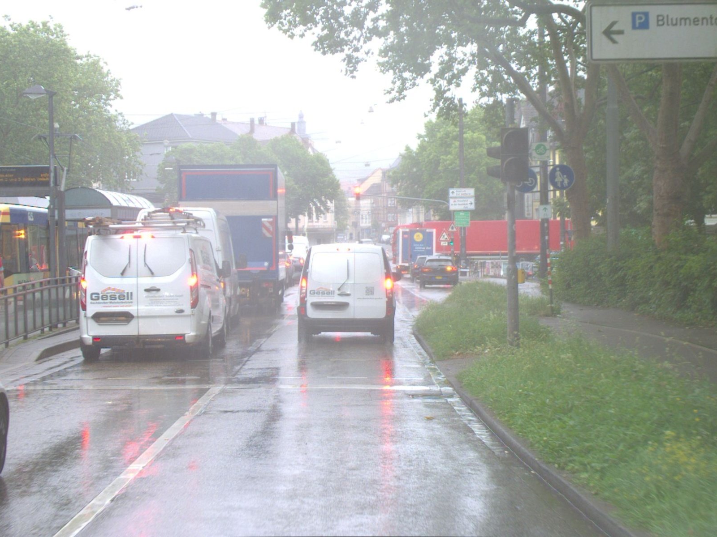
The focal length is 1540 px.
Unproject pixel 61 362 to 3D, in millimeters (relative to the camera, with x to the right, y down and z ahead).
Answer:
(-4622, 1456, 23862)

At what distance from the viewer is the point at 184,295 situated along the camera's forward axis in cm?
2280

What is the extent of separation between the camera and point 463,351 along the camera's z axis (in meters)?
23.4

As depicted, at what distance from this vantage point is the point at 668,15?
17.3 metres

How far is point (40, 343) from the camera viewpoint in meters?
25.8

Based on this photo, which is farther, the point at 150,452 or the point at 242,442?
the point at 242,442

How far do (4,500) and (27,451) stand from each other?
2.79 m

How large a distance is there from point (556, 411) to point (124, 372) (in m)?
11.5

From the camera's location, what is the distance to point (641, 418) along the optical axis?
36.6 ft

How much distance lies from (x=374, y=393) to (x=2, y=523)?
694 inches

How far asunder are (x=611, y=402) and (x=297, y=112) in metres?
27.7

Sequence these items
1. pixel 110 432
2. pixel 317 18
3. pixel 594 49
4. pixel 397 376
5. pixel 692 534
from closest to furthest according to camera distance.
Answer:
pixel 692 534 < pixel 594 49 < pixel 110 432 < pixel 397 376 < pixel 317 18

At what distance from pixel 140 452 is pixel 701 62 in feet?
33.7

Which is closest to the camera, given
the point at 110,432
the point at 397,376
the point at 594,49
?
the point at 594,49

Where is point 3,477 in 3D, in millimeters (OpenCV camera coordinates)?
(-2430, 1425, 10518)

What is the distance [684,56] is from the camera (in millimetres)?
17398

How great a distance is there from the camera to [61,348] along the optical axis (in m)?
25.7

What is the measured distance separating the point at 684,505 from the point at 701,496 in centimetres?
10

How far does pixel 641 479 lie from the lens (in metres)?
9.61

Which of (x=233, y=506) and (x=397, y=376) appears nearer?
(x=397, y=376)

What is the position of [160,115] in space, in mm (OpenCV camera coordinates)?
(-5031, -3866, 38972)

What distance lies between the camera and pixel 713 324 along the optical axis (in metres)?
27.8

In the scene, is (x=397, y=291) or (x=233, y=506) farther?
(x=233, y=506)
